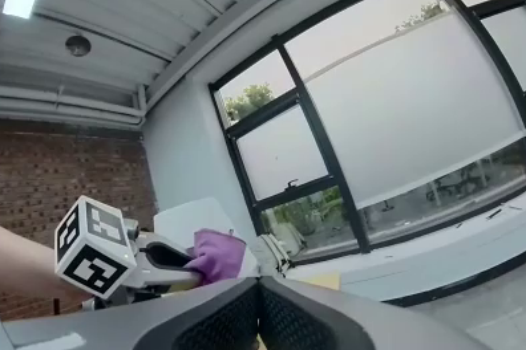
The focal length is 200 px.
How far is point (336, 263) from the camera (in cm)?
152.9
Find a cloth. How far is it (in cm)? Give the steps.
Pixel: (219, 253)
Opposite edges: (193, 253), (241, 266)
Size in pixels = sqrt((241 - 193)^2 + (266 - 253)^2) = 50 px
Real size ≈ 7.8 cm
Distance = focal length * real size / size in pixels = 200 * 7.8 / 50 = 31.2 cm
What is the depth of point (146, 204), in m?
2.201
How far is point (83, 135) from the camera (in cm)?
176.4
